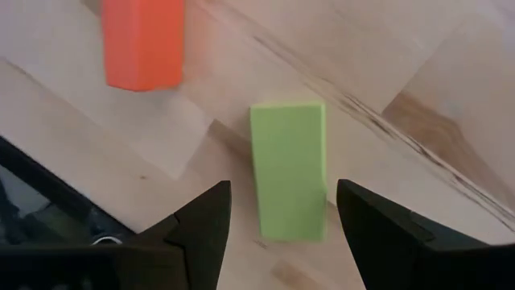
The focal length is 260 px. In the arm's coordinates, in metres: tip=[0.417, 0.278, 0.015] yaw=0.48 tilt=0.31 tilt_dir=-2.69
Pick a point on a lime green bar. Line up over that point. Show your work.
Lime green bar: pixel (286, 124)
Where the gripper would land: (288, 189)
Gap right in the picture ~ -0.003 m
Gap up in the picture ~ 0.027 m
Picture right, in the arm's axes = (cos(yaw), sin(yaw)) = (cos(0.48), sin(0.48)) = (0.887, 0.462)
Picture up, in the arm's axes = (-sin(yaw), cos(yaw)) = (-0.462, 0.887)
Move = gap right * picture right + gap up * picture up = -0.003 * (0.887, 0.462) + 0.027 * (-0.462, 0.887) = (-0.015, 0.023) m
Goal = tip + move = (0.417, 0.278) + (-0.015, 0.023) = (0.402, 0.301) m
Length of the move = sqrt((-0.015)**2 + 0.023**2) = 0.027 m
Already lined up (within 0.02 m)? 0.027 >= 0.02, so no
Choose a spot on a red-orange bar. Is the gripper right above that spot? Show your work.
Red-orange bar: pixel (142, 22)
Where the gripper would land: (288, 189)
Gap right in the picture ~ -0.050 m
Gap up in the picture ~ 0.063 m
Picture right, in the arm's axes = (cos(yaw), sin(yaw)) = (cos(0.48), sin(0.48)) = (0.887, 0.462)
Picture up, in the arm's axes = (-sin(yaw), cos(yaw)) = (-0.462, 0.887)
Move = gap right * picture right + gap up * picture up = -0.050 * (0.887, 0.462) + 0.063 * (-0.462, 0.887) = (-0.073, 0.033) m
Goal = tip + move = (0.417, 0.278) + (-0.073, 0.033) = (0.344, 0.311) m
Length of the move = sqrt((-0.073)**2 + 0.033**2) = 0.080 m
Lined up (within 0.02 m)? 0.080 >= 0.02, so no
